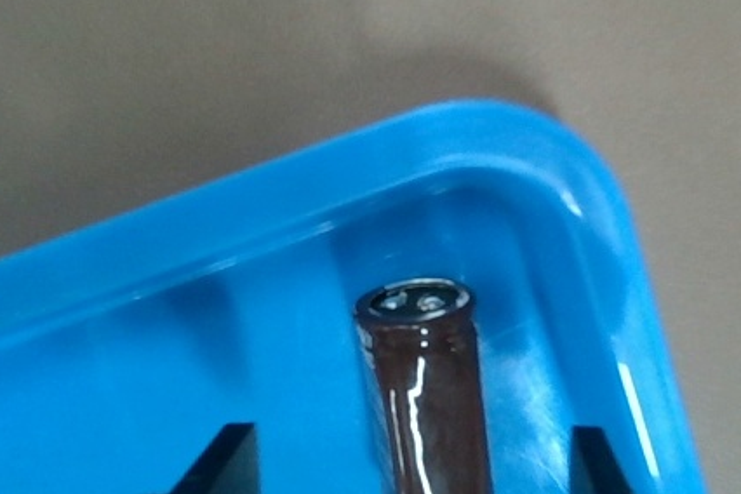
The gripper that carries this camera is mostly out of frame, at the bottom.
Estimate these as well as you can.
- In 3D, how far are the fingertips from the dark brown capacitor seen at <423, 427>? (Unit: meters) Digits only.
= 0.016
